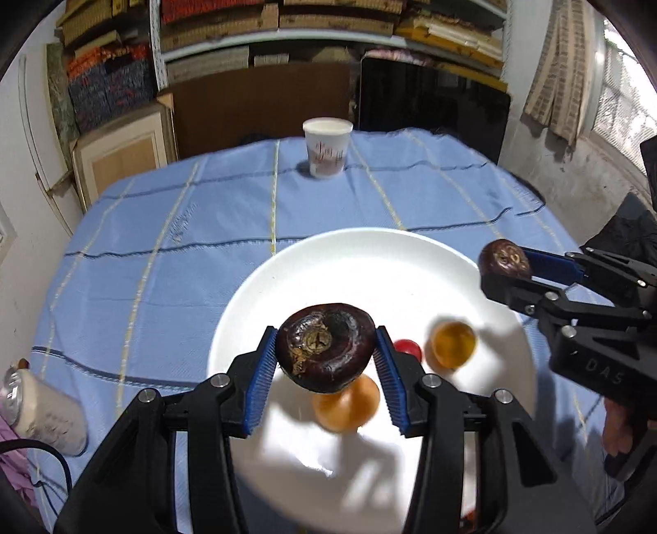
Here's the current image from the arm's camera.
### Need depth of the spot at pixel 278,158 from the camera. In centimetres, please.
42.0

### need distance the spot at pixel 465,113 to the spot at pixel 290,257
In centimetres, please.
144.2

### What's the camera-distance offset of the spot at pixel 486,178 beyond the spot at pixel 298,406? In centimetres, please.
24.6

### Depth reading at the spot at pixel 359,358? In centimetres, please.
10.2

### Which is the more faraway one, the spot at pixel 176,193 or the spot at pixel 290,257?
spot at pixel 176,193

